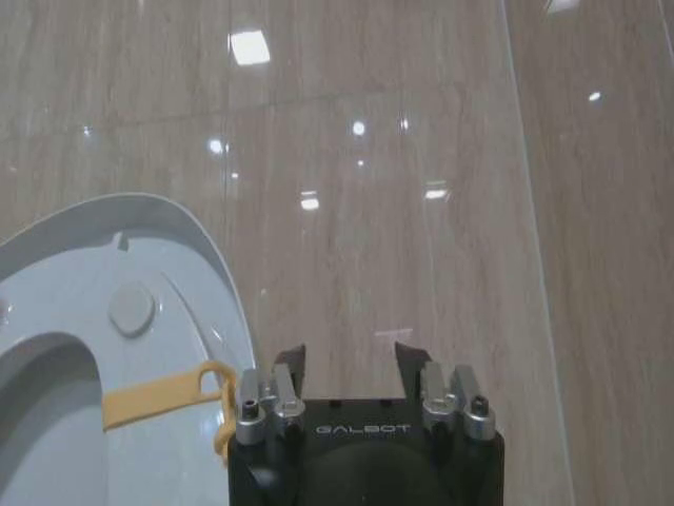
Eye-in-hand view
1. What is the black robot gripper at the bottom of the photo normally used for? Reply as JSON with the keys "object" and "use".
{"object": "robot gripper", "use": "grasping and holding things"}
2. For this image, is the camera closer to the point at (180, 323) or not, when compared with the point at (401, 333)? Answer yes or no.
yes
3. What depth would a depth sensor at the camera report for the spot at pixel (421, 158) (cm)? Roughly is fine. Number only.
54
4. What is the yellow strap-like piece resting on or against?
The yellow strap-like piece is on the white, curved, glossy object.
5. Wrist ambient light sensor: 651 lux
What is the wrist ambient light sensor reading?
The wrist ambient light sensor reads 651 lux.
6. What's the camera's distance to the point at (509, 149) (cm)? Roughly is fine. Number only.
52
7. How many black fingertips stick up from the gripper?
Two black fingertips
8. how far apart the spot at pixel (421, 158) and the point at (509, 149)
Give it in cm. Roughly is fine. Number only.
13
